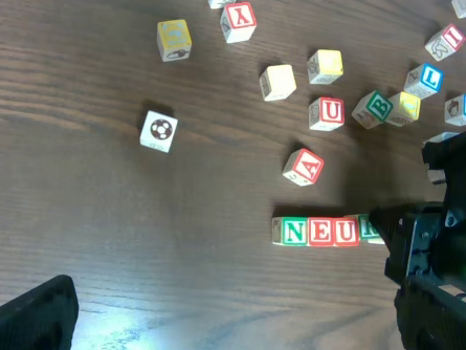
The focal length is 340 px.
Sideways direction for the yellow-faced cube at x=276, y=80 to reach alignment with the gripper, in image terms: left.
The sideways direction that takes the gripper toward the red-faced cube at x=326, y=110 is right.
